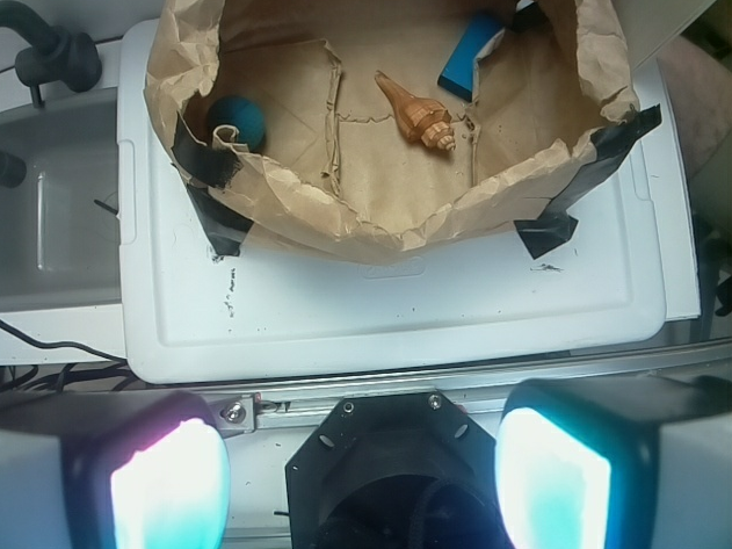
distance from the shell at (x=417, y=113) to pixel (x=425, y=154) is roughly 3.3 cm
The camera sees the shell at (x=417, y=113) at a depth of 27.2 cm.
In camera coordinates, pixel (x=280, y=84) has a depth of 29.2 cm.
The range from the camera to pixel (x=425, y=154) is 29.4 cm.
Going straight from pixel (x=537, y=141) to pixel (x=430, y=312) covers 15.6 cm.
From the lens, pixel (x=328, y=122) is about 28.9 cm away.
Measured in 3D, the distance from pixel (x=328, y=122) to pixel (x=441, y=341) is 18.4 cm.
